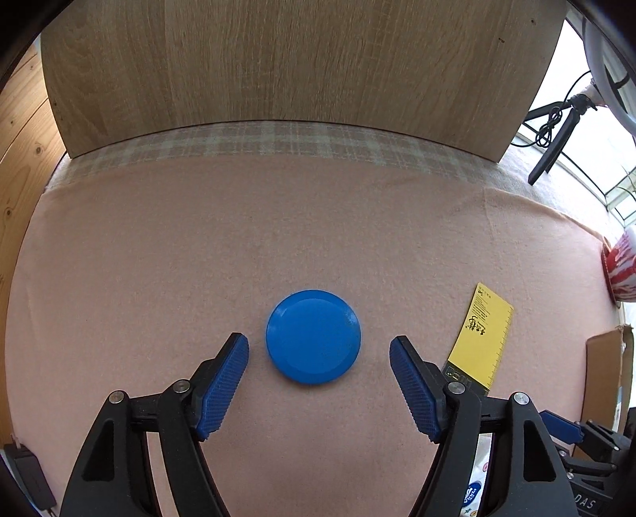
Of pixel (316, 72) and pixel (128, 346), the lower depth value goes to pixel (128, 346).
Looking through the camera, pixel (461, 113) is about 18.5cm away.
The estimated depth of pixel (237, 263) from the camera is 14.2cm.
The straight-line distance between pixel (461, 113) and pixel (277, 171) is 20.1cm.
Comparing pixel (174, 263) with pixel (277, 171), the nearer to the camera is pixel (174, 263).
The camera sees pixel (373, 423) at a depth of 11.9cm.
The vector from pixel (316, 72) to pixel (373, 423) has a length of 26.0cm.
